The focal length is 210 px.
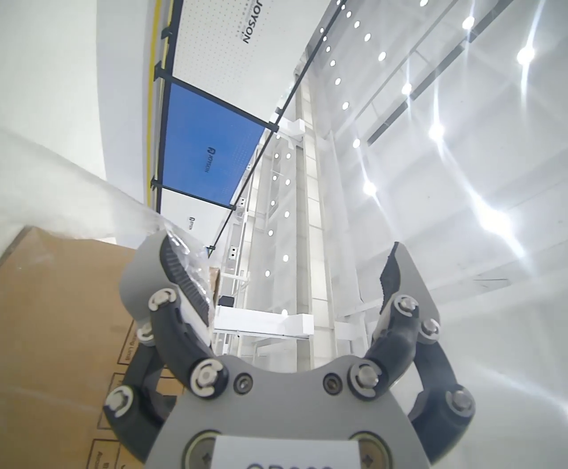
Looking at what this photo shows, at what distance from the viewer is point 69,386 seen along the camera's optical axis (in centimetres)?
12.0

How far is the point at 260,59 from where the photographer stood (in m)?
1.701

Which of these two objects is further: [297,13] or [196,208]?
[196,208]

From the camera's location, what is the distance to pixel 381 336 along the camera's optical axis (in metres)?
0.074

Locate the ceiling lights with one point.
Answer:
[437, 130]

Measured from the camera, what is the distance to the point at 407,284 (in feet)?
0.308

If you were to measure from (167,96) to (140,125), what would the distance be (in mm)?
409

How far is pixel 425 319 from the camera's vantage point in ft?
0.267

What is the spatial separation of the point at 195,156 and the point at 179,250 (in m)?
2.806

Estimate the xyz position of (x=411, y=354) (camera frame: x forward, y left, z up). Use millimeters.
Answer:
(68, -40, -40)

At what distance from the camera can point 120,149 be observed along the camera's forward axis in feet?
5.230

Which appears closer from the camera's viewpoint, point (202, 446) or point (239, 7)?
point (202, 446)

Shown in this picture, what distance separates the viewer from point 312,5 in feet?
4.580

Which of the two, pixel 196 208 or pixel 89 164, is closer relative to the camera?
pixel 89 164

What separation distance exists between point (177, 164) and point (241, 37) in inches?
62.83

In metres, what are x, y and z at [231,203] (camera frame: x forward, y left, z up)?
(3.247, 0.889, 0.477)

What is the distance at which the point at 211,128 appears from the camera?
221.9cm

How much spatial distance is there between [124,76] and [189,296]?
1.895 meters
